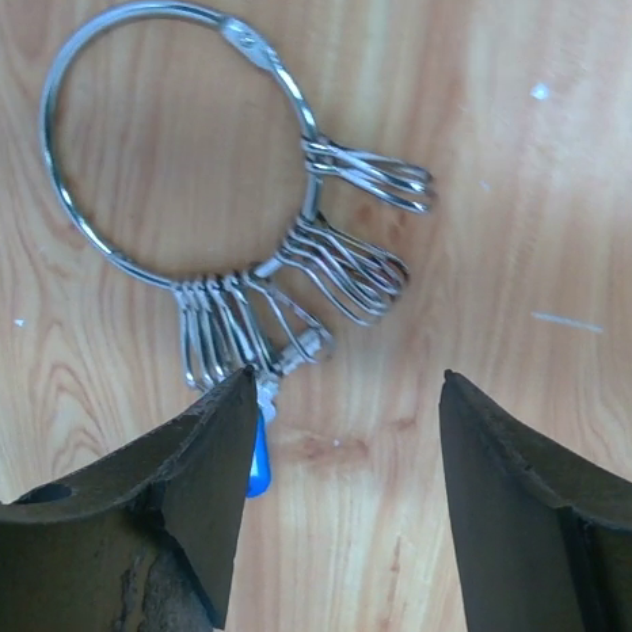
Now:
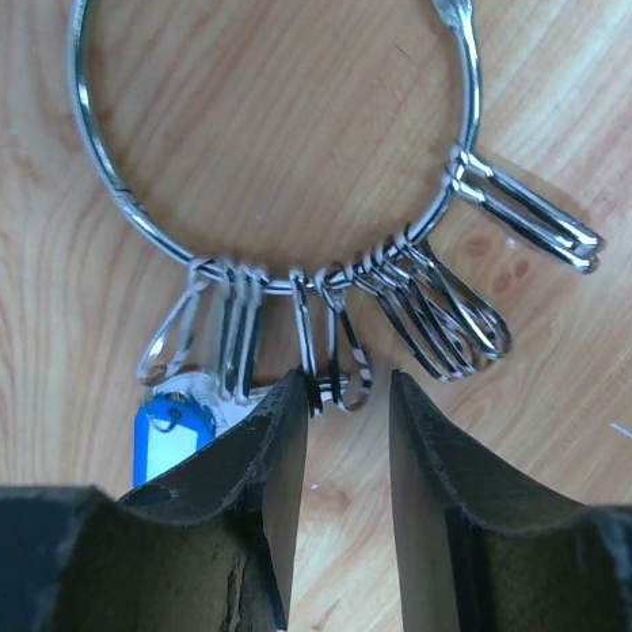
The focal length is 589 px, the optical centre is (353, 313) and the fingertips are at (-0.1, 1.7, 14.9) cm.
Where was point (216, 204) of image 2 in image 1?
[179, 247]
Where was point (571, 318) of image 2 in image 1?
[457, 242]
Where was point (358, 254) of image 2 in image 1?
[280, 244]
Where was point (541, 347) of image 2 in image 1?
[447, 272]
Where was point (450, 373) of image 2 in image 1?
[371, 314]
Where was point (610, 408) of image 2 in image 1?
[526, 302]
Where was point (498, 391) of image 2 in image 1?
[433, 318]
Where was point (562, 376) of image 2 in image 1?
[475, 289]
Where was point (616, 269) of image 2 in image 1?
[470, 194]
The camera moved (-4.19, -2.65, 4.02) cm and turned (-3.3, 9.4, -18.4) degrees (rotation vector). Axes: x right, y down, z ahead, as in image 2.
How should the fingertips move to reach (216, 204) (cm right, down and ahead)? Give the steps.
Match in image 1: (179, 247)
Lens distortion: small
Corrected for the turn = (179, 247) rotated by (3.3, -9.4, 18.4) degrees = (105, 136)
Disparity in x = 105 − 216 = -111 px
Pixels from centre = 105 − 353 = -248 px
Depth = (focal length × move right − pixels from centre × move ahead) ÷ disparity = (589 × (-4.19) − (-248) × 4.02) ÷ (-111) = (-2467.91 − (-996.96)) ÷ (-111) = -1470.95 ÷ (-111) = 13.3 cm
Right of the camera = (x − centre x) × depth ÷ focal length = (216 − 353) × 13.3 ÷ 589 = -3.1 cm
Down from the camera = (y − centre y) × depth ÷ focal length = (204 − 313) × 13.3 ÷ 589 = -2.5 cm
Offset = (right, down, depth) − fingertips = (-3.1, -2.5, 13.3) − (-0.1, 1.7, 14.9) = (-3.0, -4.2, -1.6) cm
Between the fingers? no
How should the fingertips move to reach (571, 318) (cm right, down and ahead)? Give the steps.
Match in image 1: (457, 242)
Lens distortion: small
Corrected for the turn = (457, 242) rotated by (3.3, -9.4, 18.4) degrees = (383, 230)
Disparity in x = 383 − 571 = -188 px
Pixels from centre = 383 − 353 = 30 px
Depth = (focal length × move right − pixels from centre × move ahead) ÷ disparity = (589 × (-4.19) − 30 × 4.02) ÷ (-188) = (-2467.91 − 120.6) ÷ (-188) = -2588.51 ÷ (-188) = 13.8 cm
Right of the camera = (x − centre x) × depth ÷ focal length = (571 − 353) × 13.8 ÷ 589 = 5.1 cm
Down from the camera = (y − centre y) × depth ÷ focal length = (318 − 313) × 13.8 ÷ 589 = 0.1 cm
Offset = (right, down, depth) − fingertips = (5.1, 0.1, 13.8) − (-0.1, 1.7, 14.9) = (5.2, -1.6, -1.1) cm
Between the fingers? no
